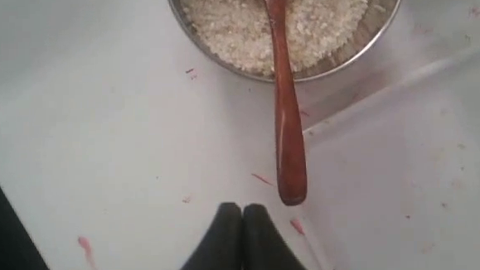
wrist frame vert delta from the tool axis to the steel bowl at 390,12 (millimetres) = up 60
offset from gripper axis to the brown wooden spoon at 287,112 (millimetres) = right 26, up 14
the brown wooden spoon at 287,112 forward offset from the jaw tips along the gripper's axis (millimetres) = 101
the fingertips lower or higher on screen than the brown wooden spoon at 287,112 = lower
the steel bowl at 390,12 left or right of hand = right
